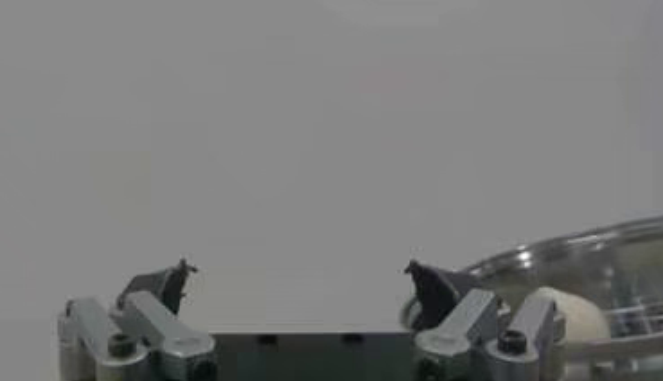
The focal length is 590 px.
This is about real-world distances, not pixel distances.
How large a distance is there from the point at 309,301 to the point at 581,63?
45.1 cm

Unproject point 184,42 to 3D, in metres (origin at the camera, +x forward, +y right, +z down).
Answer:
(0.659, -0.171, -0.171)

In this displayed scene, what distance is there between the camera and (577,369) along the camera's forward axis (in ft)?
1.04

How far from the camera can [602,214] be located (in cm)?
77.7

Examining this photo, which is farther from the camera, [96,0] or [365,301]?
[365,301]

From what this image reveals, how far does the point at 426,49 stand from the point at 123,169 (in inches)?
15.32

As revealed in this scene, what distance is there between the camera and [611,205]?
30.70 inches

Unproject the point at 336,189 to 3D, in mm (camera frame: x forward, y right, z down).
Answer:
(705, 4, -2)

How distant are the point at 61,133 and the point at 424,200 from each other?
430 mm

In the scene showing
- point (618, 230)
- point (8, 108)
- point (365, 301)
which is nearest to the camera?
point (618, 230)

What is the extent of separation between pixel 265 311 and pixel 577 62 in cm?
49.7

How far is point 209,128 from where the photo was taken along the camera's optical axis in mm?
670

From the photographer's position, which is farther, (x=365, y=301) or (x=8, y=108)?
(x=365, y=301)

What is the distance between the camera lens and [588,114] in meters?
0.77

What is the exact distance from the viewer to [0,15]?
2.009ft

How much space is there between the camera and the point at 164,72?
0.66 meters

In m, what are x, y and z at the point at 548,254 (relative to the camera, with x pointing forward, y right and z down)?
(0.550, 0.189, 0.055)

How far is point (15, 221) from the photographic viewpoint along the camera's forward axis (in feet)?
2.08

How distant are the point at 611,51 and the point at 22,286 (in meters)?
0.77

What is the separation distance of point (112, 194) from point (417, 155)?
36.2 cm

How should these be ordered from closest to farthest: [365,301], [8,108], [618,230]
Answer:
[618,230]
[8,108]
[365,301]

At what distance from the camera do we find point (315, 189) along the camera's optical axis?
27.55 inches
